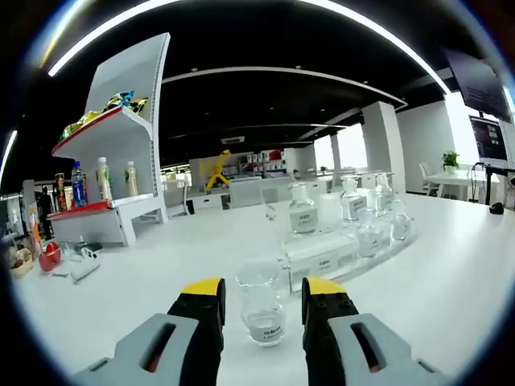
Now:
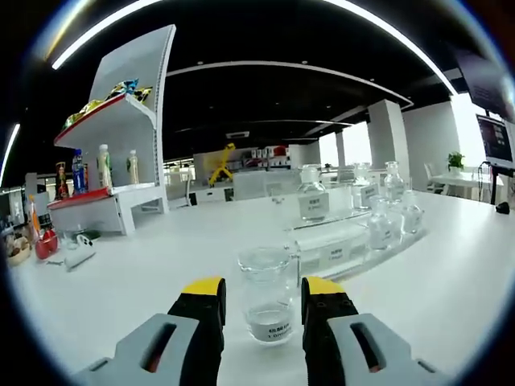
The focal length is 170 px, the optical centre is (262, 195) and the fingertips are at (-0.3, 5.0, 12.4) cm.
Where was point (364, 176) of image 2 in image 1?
[353, 189]
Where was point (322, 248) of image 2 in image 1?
[312, 258]
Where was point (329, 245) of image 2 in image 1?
[318, 256]
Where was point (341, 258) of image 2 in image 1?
[329, 268]
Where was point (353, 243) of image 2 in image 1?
[340, 253]
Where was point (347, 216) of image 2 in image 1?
[336, 228]
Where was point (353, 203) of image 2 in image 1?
[342, 215]
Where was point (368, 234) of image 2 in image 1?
[357, 243]
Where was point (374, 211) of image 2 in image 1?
[362, 223]
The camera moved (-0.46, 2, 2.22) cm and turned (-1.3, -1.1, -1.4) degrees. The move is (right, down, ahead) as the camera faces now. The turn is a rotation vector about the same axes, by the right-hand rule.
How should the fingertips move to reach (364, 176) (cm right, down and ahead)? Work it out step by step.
In image 1: (353, 189)
Lens distortion: too large to triangulate
Depth: about 27.3 cm
Right of the camera: about 18.8 cm
Down from the camera: about -3.6 cm
Offset = (right, down, depth) - fingertips = (18.8, -3.6, 27.3) - (-0.3, 5.0, 12.4) = (19.1, -8.6, 14.9) cm
If I closed now, would that point be between the fingertips? no
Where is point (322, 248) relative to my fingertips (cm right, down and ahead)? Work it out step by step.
In image 1: (312, 258)
Lens distortion: small
Corrected for the turn = (312, 258) rotated by (1.3, 1.1, 1.4) degrees = (314, 255)
Parallax in x = 314 - 322 = -8 px, too small to triangulate
Depth: about 20.0 cm
Right of the camera: about 7.6 cm
Down from the camera: about 6.6 cm
Offset = (right, down, depth) - fingertips = (7.6, 6.6, 20.0) - (-0.3, 5.0, 12.4) = (7.9, 1.6, 7.6) cm
If I closed now, would that point be between the fingertips? no
